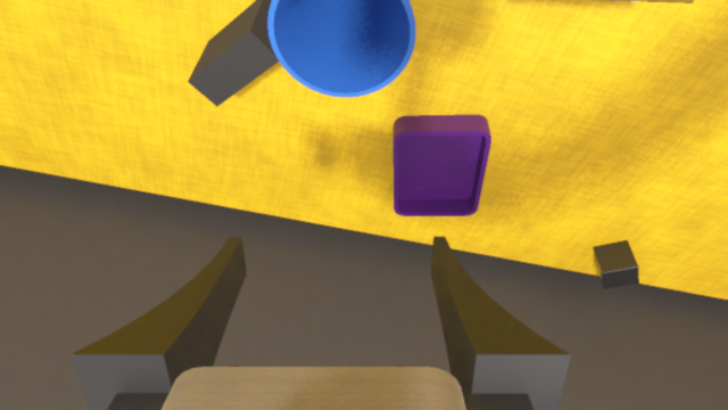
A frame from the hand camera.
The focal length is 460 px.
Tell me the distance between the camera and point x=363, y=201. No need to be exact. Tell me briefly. Measured from the camera, point x=363, y=201 is 502 mm away.
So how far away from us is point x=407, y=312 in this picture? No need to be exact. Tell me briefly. Point x=407, y=312 has a depth from the camera of 528 mm.
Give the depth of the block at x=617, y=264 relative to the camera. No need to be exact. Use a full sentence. The block at x=617, y=264 has a depth from the camera of 519 mm.
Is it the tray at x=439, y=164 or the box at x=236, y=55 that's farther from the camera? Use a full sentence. Seen from the camera, of the tray at x=439, y=164 and the box at x=236, y=55 the further one is the tray.
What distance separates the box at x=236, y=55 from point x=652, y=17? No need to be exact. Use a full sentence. Measured point to point, the box at x=236, y=55 and point x=652, y=17 are 300 mm apart.
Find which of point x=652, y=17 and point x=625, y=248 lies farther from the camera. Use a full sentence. Of point x=652, y=17 and point x=625, y=248, the one farther from the camera is point x=625, y=248.
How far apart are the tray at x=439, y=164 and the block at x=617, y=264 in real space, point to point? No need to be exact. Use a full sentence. The Euclidean distance from the tray at x=439, y=164 to the block at x=617, y=264 measures 247 mm.
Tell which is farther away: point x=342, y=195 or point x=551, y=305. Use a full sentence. Of point x=342, y=195 and point x=551, y=305, the more remote from the camera is point x=551, y=305.
